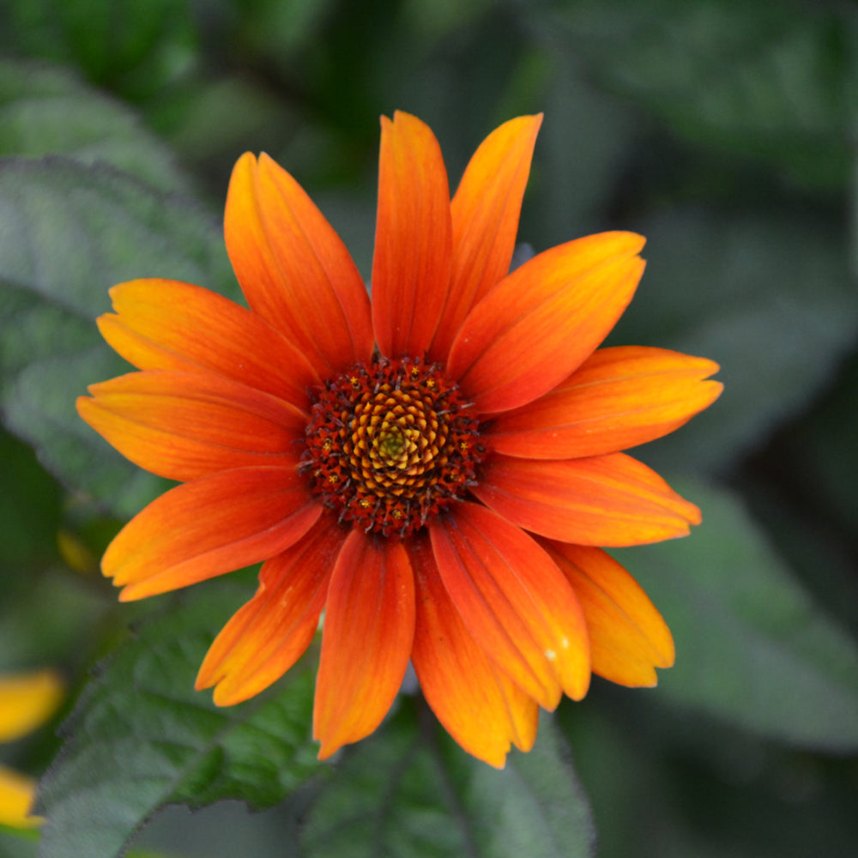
Query: At what distance from the camera does the orange petal seen at (410, 238) appear? Give it in centimetres. Reply in plain English.
Result: The depth of the orange petal seen at (410, 238) is 11.8 cm.
Query: The disc floret seen at (391, 444) is how far from the camera? Give it in centimetres. Reply in plain English.
Result: The distance between the camera and the disc floret seen at (391, 444) comes out to 13.0 cm.
Query: is the surface at (289, 374) behind the surface at (740, 556) depth-wise
Reply YES or NO.
Result: NO
Query: Compute the depth of the surface at (83, 206) in camera coordinates. Give it in centimetres. Reply in plain English.
Result: The estimated depth of the surface at (83, 206) from the camera is 13.2 cm.
Query: Estimate how far from the lens the surface at (30, 548) is. Give it in centimetres. Reply in plain English.
Result: The distance between the camera and the surface at (30, 548) comes out to 17.0 cm.
